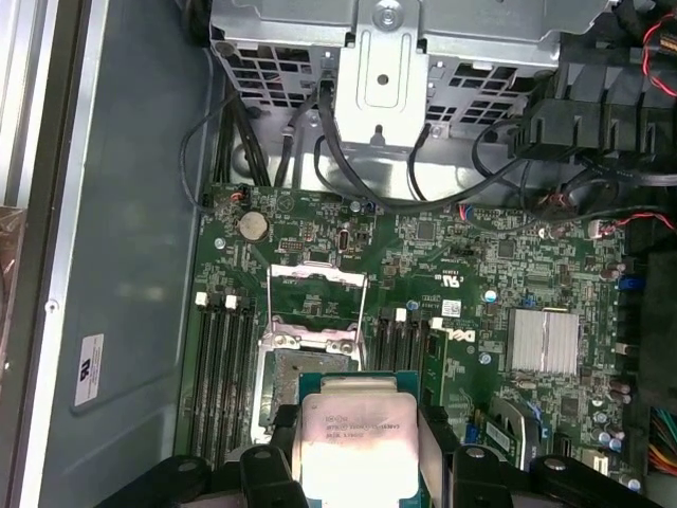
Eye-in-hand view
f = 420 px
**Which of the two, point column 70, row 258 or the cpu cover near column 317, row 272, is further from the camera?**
the cpu cover near column 317, row 272

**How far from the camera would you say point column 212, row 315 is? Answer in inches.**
I'd say 11.6 in.

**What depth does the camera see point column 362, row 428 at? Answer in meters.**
It's 0.153 m away.

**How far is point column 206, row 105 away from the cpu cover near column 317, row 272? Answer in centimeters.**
I get 14.4 cm.

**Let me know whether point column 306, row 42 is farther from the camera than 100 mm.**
Yes.

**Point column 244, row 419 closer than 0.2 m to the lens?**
No.

